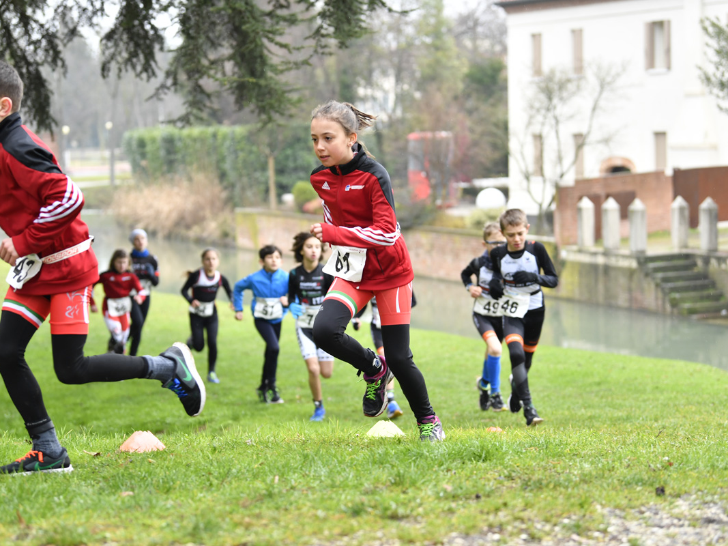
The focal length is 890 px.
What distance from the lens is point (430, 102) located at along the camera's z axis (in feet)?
145

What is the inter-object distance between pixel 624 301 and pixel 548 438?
23220 millimetres

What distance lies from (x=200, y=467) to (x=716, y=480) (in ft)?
9.21

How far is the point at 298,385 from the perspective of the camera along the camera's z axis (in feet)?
44.8

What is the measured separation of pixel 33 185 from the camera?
4762 millimetres

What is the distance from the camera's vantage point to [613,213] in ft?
93.3

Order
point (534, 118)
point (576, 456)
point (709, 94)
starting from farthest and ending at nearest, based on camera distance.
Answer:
point (534, 118)
point (709, 94)
point (576, 456)

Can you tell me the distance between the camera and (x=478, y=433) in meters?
6.46

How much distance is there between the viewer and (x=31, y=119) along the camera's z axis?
13670 mm

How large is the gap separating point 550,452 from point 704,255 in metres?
23.5

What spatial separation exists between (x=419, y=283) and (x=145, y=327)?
624 inches

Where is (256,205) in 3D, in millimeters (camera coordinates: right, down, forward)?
(-5925, -3756, 49006)

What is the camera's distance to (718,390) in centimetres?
1222

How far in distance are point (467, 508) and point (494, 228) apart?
622 centimetres

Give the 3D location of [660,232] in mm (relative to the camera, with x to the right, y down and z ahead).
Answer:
(11287, -1548, 34026)

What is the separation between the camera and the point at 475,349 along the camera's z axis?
18.0 m

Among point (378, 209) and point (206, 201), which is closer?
point (378, 209)

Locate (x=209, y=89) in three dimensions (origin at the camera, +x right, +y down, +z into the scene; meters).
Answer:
(-7.25, -8.65, 41.64)

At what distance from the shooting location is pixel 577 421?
9.08 m

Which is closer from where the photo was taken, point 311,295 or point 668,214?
point 311,295

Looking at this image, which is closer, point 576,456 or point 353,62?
point 576,456

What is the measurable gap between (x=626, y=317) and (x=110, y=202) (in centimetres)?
4236

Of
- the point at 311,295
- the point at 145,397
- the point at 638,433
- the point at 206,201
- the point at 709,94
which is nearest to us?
the point at 638,433
